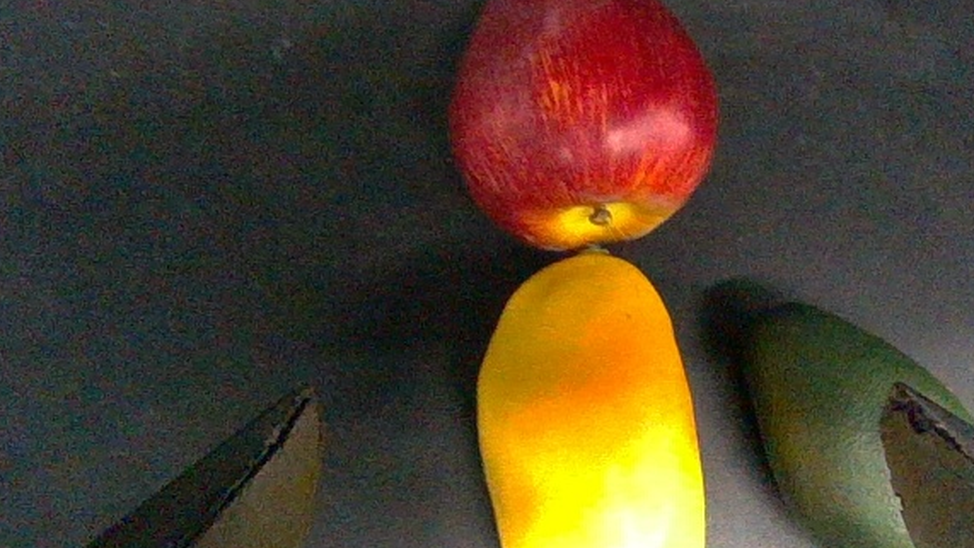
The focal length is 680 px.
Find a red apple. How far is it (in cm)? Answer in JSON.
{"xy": [582, 104], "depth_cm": 16.9}
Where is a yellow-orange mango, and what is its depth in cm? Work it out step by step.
Location: (592, 465)
Edge pixels: (484, 471), (698, 440)
Size in pixels = √((698 - 484)² + (471 - 440)²) = 216 px
Real size ≈ 5.7 cm
Depth = focal length × real size / size in pixels = 680 × 5.7 / 216 = 17.9 cm
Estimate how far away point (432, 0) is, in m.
0.244
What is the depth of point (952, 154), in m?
0.237
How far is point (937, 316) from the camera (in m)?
0.223
